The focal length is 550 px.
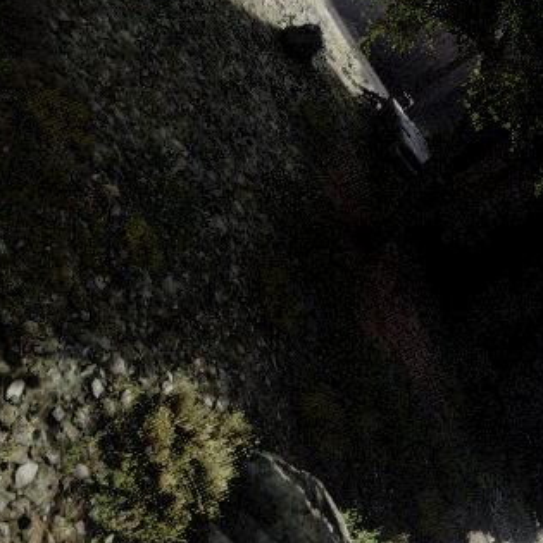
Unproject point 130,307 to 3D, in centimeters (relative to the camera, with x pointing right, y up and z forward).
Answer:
(-145, -32, 567)

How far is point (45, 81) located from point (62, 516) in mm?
4290

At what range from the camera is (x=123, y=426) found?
5035 millimetres

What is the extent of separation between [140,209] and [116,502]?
3031 mm

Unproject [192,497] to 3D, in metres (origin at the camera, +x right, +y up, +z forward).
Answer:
(-0.70, -1.86, 5.12)

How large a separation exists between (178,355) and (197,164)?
120 inches

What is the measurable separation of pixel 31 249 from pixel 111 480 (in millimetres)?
2052

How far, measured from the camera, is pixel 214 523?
5.40 m

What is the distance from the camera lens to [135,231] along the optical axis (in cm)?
598

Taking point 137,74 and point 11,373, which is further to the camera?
point 137,74

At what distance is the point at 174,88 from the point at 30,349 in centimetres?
502

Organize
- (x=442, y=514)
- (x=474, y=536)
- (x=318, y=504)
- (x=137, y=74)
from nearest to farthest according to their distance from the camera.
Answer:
1. (x=318, y=504)
2. (x=137, y=74)
3. (x=442, y=514)
4. (x=474, y=536)

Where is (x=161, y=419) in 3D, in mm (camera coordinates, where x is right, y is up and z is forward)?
(-1028, -1293, 5303)

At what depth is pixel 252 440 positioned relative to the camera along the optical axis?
21.3ft

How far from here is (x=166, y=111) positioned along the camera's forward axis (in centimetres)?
770

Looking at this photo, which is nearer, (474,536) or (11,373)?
(11,373)

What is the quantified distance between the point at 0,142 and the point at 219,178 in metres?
3.67

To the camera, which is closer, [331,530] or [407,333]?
[331,530]

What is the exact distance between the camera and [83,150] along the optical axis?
19.1 feet

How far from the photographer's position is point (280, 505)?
5.67m

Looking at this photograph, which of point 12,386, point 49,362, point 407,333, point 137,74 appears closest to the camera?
point 12,386

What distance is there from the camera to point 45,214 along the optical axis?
5.05 metres

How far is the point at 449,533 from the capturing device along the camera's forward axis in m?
9.46
